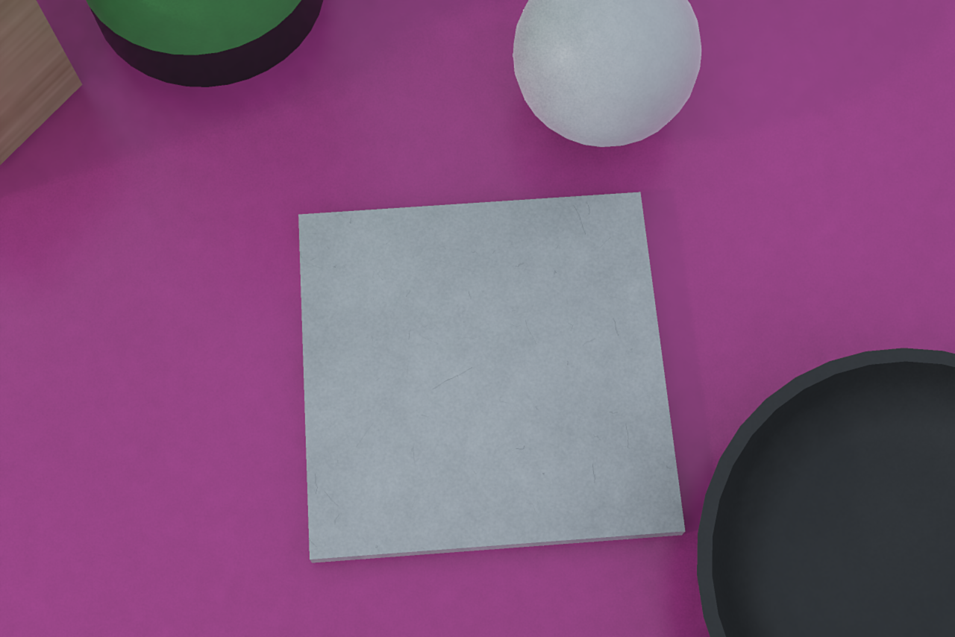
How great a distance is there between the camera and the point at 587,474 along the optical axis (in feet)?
0.91

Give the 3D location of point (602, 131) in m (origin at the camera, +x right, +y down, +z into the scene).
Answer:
(0.028, -0.042, 0.285)

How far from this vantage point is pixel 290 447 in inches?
11.17

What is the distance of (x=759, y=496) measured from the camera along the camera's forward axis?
0.27 m

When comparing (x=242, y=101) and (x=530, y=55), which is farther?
(x=242, y=101)

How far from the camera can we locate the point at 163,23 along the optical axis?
28.8 centimetres

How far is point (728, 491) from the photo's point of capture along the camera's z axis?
263 mm

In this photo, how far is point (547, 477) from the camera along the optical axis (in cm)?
27.7

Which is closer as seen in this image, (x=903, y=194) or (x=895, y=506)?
(x=895, y=506)

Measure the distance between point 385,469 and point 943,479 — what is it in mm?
121

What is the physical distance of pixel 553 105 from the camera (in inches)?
11.16

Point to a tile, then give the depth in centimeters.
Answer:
(483,378), 28.5 centimeters

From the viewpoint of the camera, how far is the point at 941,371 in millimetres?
271

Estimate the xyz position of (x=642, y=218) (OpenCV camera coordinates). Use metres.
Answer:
(0.038, -0.023, 0.298)

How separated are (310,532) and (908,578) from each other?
127 millimetres

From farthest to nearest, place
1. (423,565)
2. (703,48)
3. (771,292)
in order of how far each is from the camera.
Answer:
(703,48), (771,292), (423,565)

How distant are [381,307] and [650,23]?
86 millimetres

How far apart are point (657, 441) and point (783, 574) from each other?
0.126 ft
